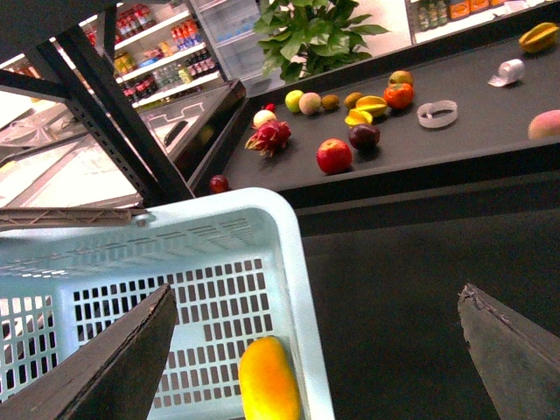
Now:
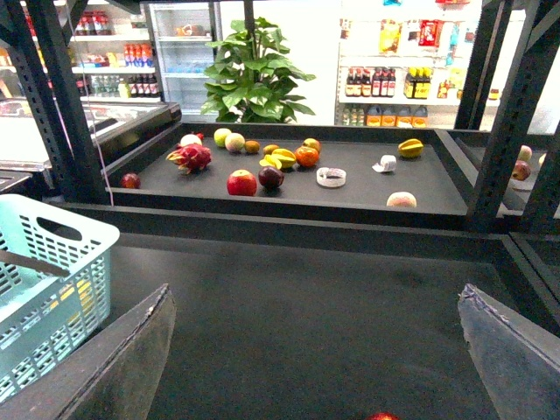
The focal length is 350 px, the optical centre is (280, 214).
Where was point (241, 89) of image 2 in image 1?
[297, 34]
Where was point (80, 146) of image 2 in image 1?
[161, 172]
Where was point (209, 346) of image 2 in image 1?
[356, 375]
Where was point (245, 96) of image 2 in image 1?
[304, 40]
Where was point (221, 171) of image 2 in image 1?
[305, 142]
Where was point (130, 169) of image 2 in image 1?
[214, 171]
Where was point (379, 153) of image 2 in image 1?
[492, 59]
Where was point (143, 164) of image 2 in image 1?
[224, 159]
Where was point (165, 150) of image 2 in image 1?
[242, 134]
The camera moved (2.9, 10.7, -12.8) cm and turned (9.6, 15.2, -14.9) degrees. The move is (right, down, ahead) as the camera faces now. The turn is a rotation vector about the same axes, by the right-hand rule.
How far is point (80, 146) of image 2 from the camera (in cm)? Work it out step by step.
In image 1: (161, 172)
Lens distortion: small
Corrected for the turn = (161, 172) rotated by (-9.6, -15.2, 14.9) degrees = (58, 183)
Parallax in y = 183 - 146 = 37 px
Pixels from centre = 183 - 214 = -31 px
Depth = (focal length * move down - pixels from centre * move ahead) / parallax = (350 * 10.7 - (-31) * (-12.8)) / 37 = (3745 - 396.8) / 37 = 3348.2 / 37 = 90.5 cm
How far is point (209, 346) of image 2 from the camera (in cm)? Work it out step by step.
In image 1: (356, 375)
Lens distortion: small
Corrected for the turn = (356, 375) rotated by (-9.6, -15.2, 14.9) degrees = (210, 455)
Parallax in y = 455 - 346 = 109 px
Pixels from centre = 455 - 214 = 241 px
Depth = (focal length * move down - pixels from centre * move ahead) / parallax = (350 * 10.7 - 241 * (-12.8)) / 109 = (3745 - (-3084.8)) / 109 = 6829.8 / 109 = 62.7 cm
